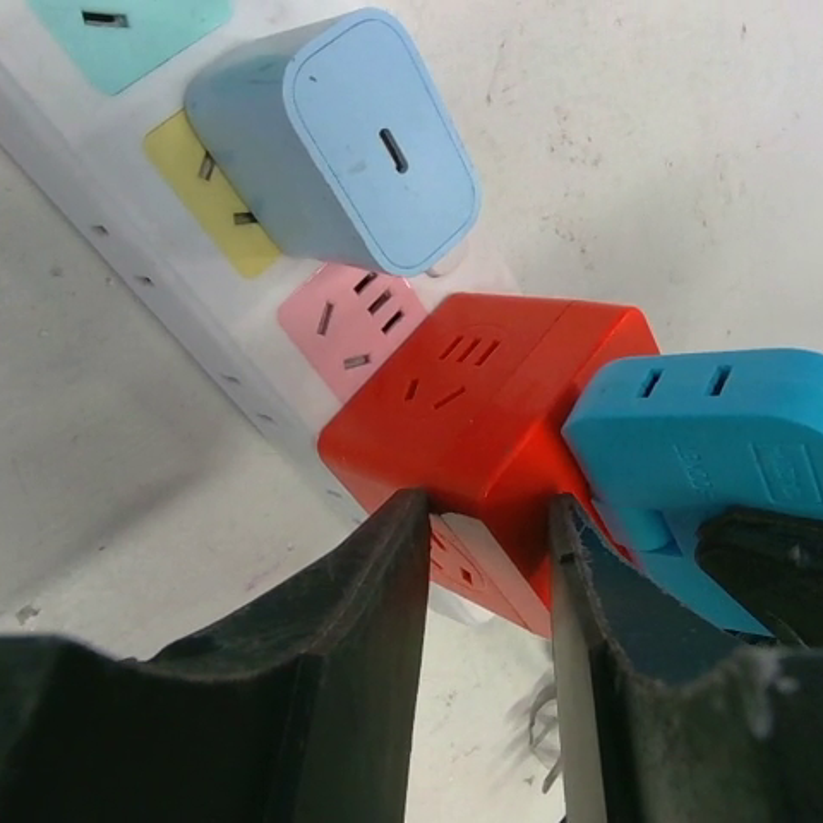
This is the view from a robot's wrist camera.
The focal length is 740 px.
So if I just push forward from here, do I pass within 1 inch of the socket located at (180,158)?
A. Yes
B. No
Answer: B
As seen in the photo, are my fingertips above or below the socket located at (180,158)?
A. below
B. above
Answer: A
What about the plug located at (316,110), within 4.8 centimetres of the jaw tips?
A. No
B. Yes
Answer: A
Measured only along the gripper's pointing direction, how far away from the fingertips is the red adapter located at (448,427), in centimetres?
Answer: 1.4 centimetres
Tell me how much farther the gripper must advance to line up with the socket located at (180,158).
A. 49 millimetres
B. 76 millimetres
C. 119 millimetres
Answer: A
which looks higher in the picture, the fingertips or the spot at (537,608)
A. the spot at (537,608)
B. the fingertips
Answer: B
